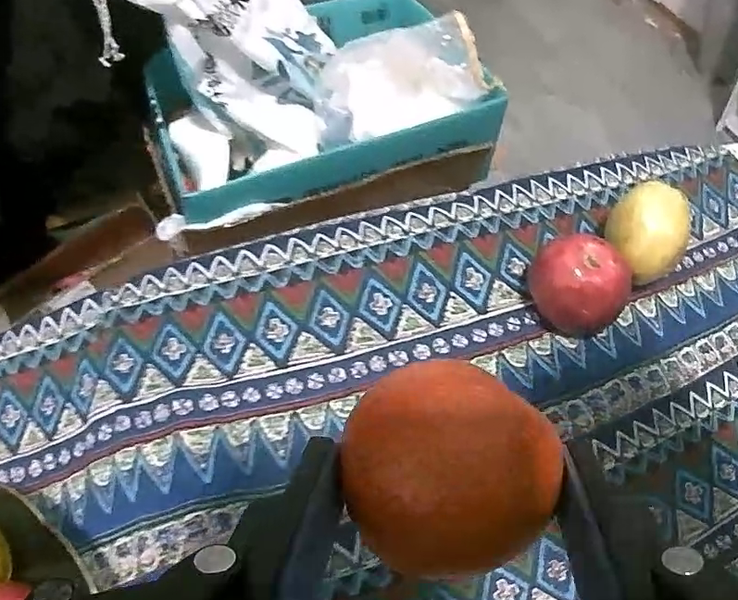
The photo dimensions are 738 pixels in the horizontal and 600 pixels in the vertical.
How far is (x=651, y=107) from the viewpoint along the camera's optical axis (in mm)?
1174

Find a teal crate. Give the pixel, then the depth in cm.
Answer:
(347, 153), 51.7 cm

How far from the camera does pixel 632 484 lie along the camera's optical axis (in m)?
0.32

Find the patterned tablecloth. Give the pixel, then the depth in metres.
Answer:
(264,329), 0.376 metres

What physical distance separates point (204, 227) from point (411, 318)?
228 millimetres

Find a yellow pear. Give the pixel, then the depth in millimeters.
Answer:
[648, 231], 370 millimeters

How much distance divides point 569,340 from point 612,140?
0.88 m

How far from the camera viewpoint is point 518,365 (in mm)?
378

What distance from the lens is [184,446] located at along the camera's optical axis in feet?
1.04

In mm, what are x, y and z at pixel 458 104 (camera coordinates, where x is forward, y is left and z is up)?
(567, -91, 206)

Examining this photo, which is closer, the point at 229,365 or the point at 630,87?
the point at 229,365

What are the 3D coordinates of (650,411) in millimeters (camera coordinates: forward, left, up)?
(353, -193, -78)

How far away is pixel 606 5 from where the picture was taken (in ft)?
4.95

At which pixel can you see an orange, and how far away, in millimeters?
(454,468), 97 millimeters

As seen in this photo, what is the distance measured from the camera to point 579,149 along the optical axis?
3.511 ft

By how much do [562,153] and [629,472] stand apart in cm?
86.6

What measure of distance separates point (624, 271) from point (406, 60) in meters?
0.33

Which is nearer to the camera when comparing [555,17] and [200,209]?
[200,209]

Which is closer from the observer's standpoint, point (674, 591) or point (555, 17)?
point (674, 591)

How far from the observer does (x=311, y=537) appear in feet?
0.30

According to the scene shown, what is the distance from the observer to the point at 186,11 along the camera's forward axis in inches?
17.56
